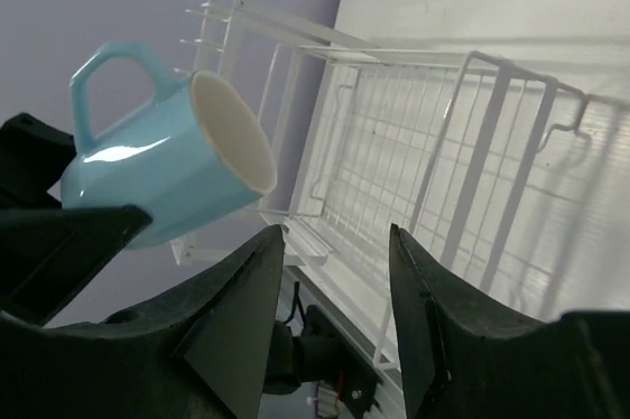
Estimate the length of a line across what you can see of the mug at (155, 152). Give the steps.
Physical size ≈ 10.6 cm
Endpoints: (105, 45), (191, 230)
Apparent size = √((191 - 105)² + (230 - 45)²) = 204 px
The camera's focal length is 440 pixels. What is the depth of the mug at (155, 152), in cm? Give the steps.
Depth = focal length × physical size / apparent size = 440 × 10.6 / 204 = 22.9 cm
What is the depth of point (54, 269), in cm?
23.8
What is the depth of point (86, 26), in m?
0.646
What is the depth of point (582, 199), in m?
0.364
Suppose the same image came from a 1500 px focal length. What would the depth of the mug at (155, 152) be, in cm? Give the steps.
Depth = focal length × physical size / apparent size = 1500 × 10.6 / 204 = 77.9 cm
